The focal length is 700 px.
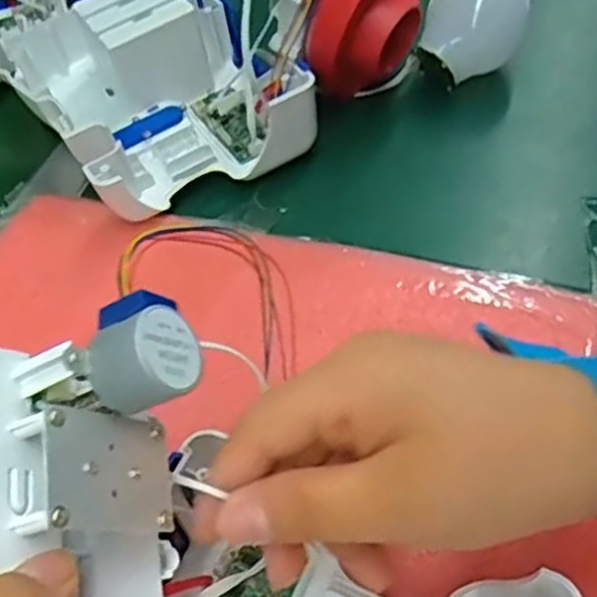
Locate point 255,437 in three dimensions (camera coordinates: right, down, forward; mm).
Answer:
(-12, 40, 198)

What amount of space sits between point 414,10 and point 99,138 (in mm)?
198

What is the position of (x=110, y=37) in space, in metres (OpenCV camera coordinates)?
(-0.112, -0.155, 0.420)

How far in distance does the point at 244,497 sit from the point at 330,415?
3.5 centimetres

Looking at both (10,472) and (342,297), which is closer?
(10,472)

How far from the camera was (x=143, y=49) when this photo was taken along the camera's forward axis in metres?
0.430

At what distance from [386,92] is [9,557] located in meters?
0.387

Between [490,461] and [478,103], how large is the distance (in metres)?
0.342

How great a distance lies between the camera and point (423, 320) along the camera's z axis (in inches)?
13.25

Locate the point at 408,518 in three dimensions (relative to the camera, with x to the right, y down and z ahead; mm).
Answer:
(28, 57, 182)

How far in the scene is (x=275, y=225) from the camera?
402 millimetres

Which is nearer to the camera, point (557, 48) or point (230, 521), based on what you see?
point (230, 521)

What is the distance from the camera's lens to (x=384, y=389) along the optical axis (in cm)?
19.0

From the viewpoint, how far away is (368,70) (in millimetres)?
426

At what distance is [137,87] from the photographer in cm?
44.4

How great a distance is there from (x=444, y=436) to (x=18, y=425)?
109 mm

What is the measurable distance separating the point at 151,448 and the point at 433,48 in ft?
1.097

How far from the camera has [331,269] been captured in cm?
36.0

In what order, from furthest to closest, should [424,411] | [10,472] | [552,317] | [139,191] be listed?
[139,191] → [552,317] → [424,411] → [10,472]

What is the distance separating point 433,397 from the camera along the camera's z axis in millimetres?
187

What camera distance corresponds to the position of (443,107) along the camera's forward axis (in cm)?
46.4

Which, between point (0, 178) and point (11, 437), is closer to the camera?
point (11, 437)

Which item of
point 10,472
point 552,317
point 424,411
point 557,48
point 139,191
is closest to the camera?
point 10,472
